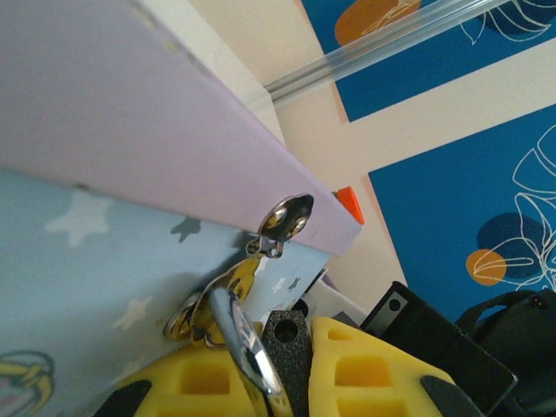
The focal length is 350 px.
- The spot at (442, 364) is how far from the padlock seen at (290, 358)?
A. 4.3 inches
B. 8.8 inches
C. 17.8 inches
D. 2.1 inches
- A
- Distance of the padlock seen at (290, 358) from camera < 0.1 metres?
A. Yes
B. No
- A
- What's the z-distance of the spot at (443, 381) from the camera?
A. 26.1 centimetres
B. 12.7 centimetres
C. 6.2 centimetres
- C
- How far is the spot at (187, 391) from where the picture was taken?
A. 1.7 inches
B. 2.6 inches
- B
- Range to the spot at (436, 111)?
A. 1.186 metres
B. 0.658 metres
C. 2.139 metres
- B
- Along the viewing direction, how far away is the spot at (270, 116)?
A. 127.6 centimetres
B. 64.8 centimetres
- B
